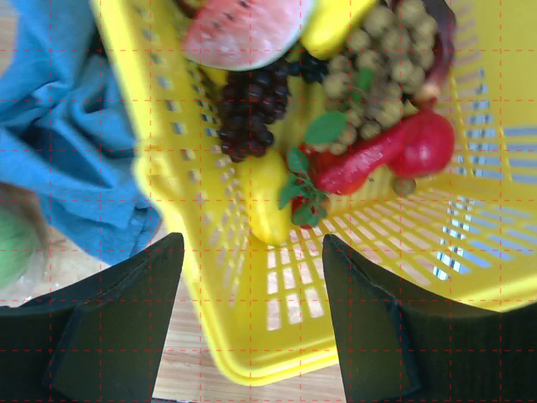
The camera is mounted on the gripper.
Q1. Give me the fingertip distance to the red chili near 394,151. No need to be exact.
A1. 24 centimeters

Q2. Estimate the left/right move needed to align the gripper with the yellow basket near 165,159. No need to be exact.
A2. 5 centimeters to the left

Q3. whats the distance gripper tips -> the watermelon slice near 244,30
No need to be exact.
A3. 21 centimeters

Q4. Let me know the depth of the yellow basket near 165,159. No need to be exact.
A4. 18 centimeters

